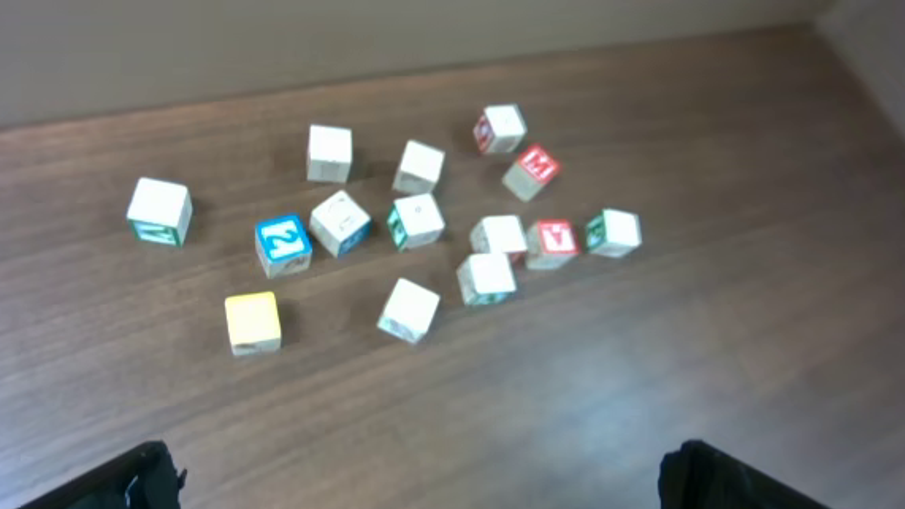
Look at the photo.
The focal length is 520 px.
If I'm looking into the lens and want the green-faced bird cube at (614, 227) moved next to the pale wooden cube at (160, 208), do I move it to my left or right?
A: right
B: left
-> A
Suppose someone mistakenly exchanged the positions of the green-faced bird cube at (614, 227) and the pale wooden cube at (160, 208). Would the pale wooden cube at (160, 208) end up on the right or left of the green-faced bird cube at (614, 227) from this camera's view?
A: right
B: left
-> A
